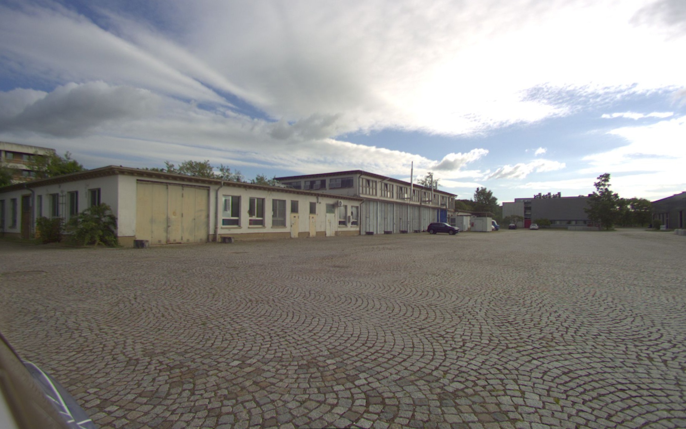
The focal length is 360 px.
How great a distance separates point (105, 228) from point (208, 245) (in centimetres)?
548

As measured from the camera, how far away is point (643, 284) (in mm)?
8082

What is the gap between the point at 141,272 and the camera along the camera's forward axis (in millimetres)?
9992

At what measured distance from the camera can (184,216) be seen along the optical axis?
22644 millimetres

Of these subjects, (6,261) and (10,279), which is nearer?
(10,279)

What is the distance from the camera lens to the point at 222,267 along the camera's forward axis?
11.1 metres

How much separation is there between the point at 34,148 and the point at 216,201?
229ft

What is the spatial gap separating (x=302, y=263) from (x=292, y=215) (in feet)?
62.7

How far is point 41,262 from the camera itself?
12343mm

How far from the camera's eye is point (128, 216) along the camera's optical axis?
1969cm

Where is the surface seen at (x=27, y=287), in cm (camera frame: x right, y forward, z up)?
(-697, 801, -162)

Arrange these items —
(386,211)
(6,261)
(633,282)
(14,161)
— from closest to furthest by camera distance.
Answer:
(633,282) → (6,261) → (386,211) → (14,161)

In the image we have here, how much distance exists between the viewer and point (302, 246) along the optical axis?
22865mm

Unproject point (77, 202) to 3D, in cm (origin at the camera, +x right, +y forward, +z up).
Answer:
(-1593, 2185, 63)

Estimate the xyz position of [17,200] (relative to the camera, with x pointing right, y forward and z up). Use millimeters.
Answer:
(-25227, 28075, 1020)

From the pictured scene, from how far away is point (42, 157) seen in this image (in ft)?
194

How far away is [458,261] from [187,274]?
933 centimetres

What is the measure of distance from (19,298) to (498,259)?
47.1 feet

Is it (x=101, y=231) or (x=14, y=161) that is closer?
(x=101, y=231)

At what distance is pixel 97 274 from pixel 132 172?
11359 millimetres

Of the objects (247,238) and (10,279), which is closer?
(10,279)

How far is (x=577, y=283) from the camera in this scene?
796 cm

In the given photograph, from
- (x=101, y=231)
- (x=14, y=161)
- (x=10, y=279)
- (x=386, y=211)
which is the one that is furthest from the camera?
(x=14, y=161)
